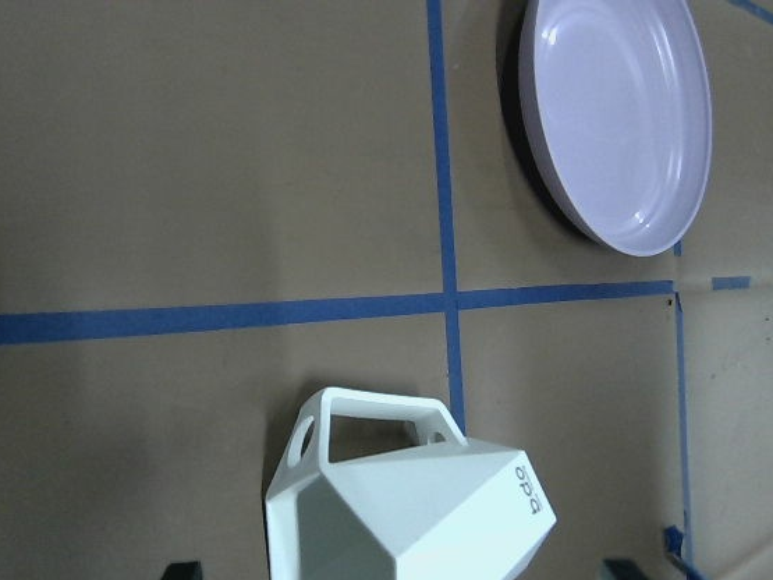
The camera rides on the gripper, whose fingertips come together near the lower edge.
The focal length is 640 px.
**Question:** Operator question: is the plate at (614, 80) to the gripper's left in this view? Reply YES or NO.
**Answer:** NO

**Question:** After a 6 in push forward along its pointing axis, is the end effector still shy of the plate? Reply YES or NO.
**Answer:** YES

**Question:** To point my fingers straight at the plate, up or down in my image?
**Answer:** Shift up.

